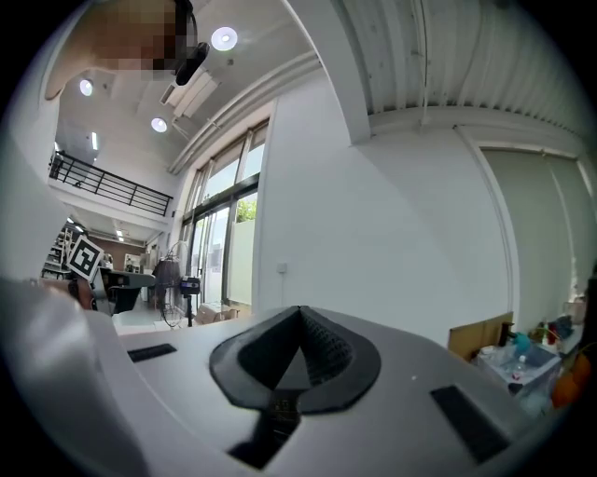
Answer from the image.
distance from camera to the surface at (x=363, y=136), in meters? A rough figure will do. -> 1.15 meters or so.
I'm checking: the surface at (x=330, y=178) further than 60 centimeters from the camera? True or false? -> True
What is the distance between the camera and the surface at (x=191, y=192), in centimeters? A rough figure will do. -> I'd estimate 390 centimeters.
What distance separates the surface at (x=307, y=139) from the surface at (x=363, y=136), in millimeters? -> Roughly 702 millimeters.
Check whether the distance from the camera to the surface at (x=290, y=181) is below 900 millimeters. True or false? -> False
